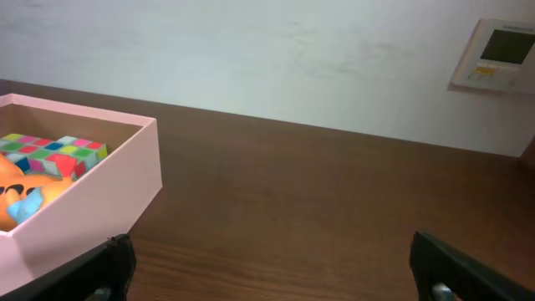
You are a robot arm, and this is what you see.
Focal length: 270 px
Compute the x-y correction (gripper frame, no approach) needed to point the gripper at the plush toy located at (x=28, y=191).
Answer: 21.5 cm left, 6.5 cm down
